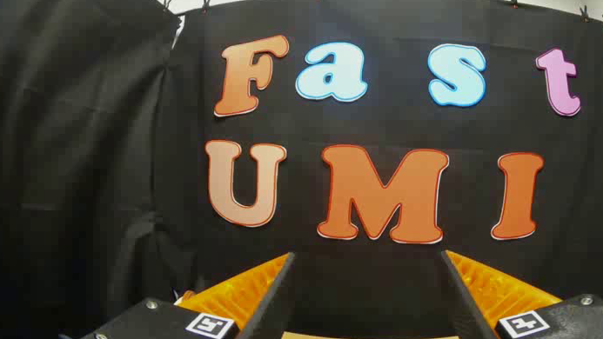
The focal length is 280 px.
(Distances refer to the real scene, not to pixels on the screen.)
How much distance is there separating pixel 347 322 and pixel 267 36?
113.0 centimetres

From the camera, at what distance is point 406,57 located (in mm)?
752

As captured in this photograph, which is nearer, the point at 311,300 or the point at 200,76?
the point at 311,300

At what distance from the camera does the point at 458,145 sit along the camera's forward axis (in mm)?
703

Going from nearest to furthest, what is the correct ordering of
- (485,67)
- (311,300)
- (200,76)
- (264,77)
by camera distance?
(485,67) < (311,300) < (264,77) < (200,76)

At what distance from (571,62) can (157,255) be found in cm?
171.3

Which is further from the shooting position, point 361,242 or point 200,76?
point 200,76

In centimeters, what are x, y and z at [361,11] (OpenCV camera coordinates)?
(17.5, -60.8, 80.8)

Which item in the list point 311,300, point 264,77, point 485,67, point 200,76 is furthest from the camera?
point 200,76

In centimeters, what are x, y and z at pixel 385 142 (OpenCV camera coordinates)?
(23.2, -8.3, 76.2)

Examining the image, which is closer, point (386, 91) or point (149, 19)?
point (386, 91)

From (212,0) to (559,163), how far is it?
5.473ft

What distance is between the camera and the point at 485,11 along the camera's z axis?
676 mm

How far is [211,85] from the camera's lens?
95.4cm

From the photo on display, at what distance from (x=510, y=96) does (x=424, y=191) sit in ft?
1.41

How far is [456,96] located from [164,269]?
1.24 metres

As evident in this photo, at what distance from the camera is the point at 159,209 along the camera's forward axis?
3.220 feet

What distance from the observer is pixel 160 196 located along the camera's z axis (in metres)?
0.98

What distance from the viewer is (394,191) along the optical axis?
752 mm

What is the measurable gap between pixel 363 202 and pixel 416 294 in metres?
0.37

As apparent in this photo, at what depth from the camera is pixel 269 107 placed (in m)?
0.88

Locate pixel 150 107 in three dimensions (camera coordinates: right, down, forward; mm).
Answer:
(-600, -243, 967)

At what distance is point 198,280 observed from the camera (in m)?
1.02
